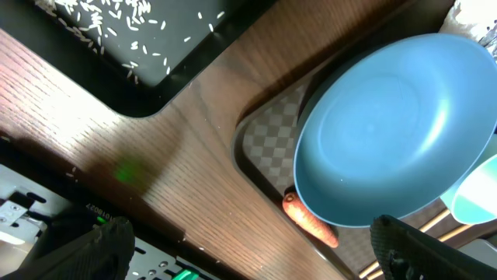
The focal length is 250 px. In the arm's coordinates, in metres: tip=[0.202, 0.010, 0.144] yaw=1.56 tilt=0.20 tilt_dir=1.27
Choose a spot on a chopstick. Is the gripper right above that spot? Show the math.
Chopstick: pixel (437, 218)
Where the gripper would land: (216, 93)
Gap right in the picture ≈ 0.319 m
Gap up in the picture ≈ -0.212 m
Picture right, in the arm's axes = (cos(yaw), sin(yaw)) = (cos(1.56), sin(1.56)) = (0.011, 1.000)
Picture up, in the arm's axes = (-sin(yaw), cos(yaw)) = (-1.000, 0.011)
Move = gap right × picture right + gap up × picture up = 0.319 × (0.011, 1.000) + (-0.212) × (-1.000, 0.011) = (0.216, 0.317) m
Target = tip + move = (0.202, 0.010) + (0.216, 0.317) = (0.418, 0.327) m
Distance to move = √(0.216² + 0.317²) = 0.384 m
Lined up (within 0.02 m)? 0.384 ≥ 0.02, so no
